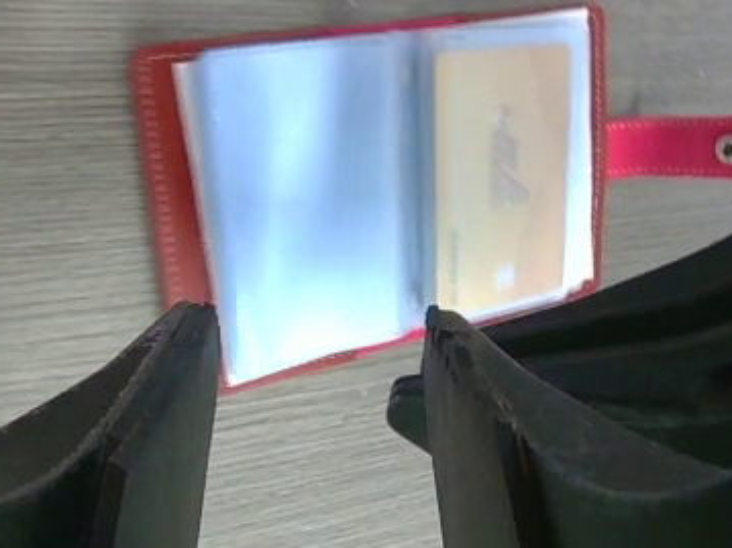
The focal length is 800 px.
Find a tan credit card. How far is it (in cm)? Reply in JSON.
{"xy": [500, 96], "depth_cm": 25.1}
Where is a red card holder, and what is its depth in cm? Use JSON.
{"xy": [641, 145], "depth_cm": 28.4}
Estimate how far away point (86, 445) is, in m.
0.083
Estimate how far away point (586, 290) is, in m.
0.290
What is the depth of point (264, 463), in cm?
25.8
